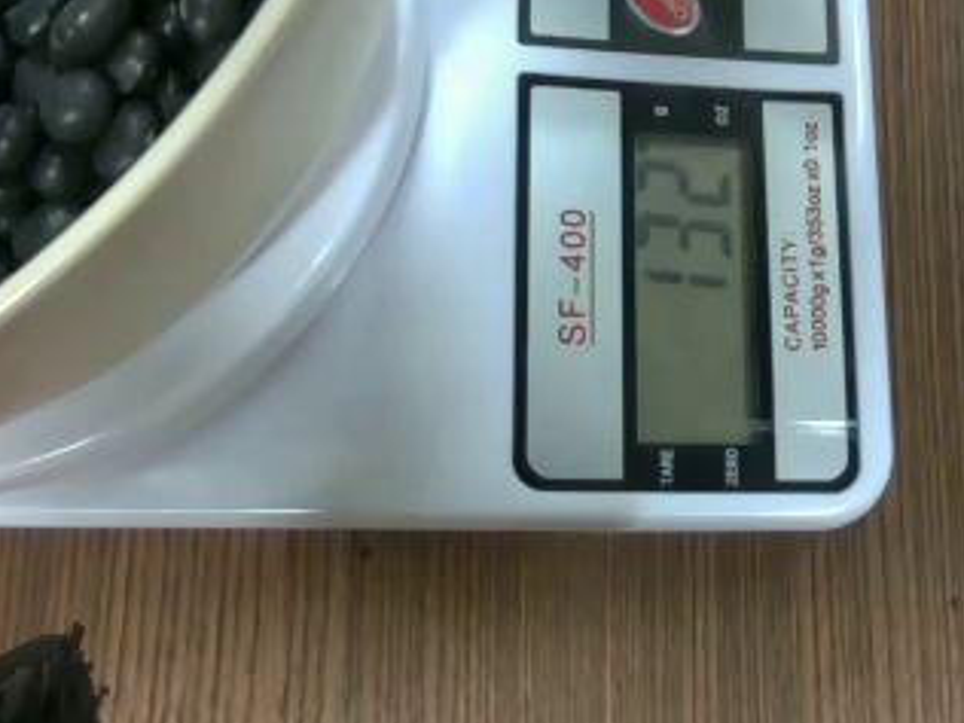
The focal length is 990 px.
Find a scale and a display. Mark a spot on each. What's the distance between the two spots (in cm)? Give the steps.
Scale: at (547, 334), depth ≈ 15.6 cm
Display: at (687, 172), depth ≈ 16.4 cm
Offset in the image plane ≈ 3.5 cm
Depth offset = 16.4 − 15.6 = 0.8 cm
Total distance = √(offset in the image plane² + depth offset²) = √(3.5² + 0.8²) = 3.6 cm
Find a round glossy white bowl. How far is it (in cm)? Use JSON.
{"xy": [105, 303], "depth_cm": 8.2}
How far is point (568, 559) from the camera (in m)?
0.17
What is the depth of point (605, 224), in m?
0.16
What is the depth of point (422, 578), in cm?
17.1
